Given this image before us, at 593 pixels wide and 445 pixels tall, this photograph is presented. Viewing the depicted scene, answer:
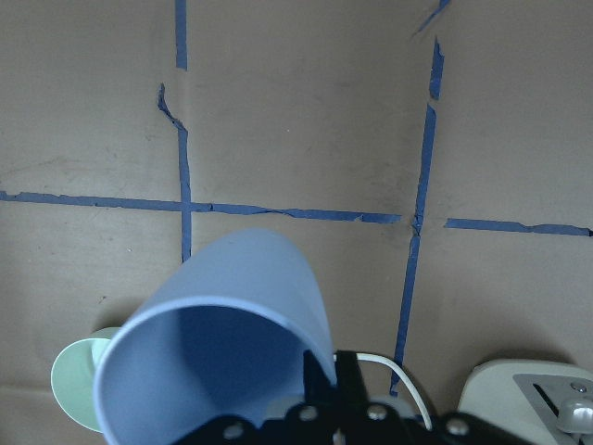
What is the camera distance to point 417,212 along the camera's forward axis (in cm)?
42.9

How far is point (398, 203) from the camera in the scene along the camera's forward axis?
427 millimetres

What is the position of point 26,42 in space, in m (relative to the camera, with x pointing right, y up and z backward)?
(-0.259, 0.167, -0.399)

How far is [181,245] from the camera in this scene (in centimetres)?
44.9

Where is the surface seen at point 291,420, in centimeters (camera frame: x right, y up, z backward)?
(-0.3, -5.2, -11.1)

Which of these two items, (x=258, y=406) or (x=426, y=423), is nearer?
(x=258, y=406)

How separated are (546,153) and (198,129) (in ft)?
1.094

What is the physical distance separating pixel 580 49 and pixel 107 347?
1.440 ft

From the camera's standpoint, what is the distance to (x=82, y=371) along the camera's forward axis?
0.484 metres

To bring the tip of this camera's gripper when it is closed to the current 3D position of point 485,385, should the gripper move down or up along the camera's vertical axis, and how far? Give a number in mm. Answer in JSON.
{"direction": "down", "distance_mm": 116}

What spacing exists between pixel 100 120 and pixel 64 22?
0.301 feet

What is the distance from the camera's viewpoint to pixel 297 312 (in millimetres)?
144

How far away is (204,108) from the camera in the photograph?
1.343 feet

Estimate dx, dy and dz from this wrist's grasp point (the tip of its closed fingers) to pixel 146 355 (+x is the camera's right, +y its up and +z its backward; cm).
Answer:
(-7.2, 0.7, -0.8)

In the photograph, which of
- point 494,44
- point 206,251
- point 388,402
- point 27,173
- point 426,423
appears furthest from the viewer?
point 426,423

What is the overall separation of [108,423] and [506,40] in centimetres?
41.2

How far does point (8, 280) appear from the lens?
0.471 metres

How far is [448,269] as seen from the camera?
444 mm

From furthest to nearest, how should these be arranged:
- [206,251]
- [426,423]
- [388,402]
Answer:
[426,423]
[206,251]
[388,402]

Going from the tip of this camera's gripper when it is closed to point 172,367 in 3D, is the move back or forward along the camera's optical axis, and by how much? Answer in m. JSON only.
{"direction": "forward", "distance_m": 0.023}

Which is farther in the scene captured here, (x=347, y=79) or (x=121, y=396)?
(x=347, y=79)

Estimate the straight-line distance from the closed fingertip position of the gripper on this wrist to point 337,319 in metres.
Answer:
0.311

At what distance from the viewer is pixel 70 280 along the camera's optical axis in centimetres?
46.7

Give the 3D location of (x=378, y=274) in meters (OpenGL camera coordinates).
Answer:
(0.080, -0.058, -0.449)

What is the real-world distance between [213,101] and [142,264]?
0.621ft

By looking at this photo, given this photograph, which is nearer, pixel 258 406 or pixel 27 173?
pixel 258 406

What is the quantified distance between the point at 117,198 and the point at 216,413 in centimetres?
31.5
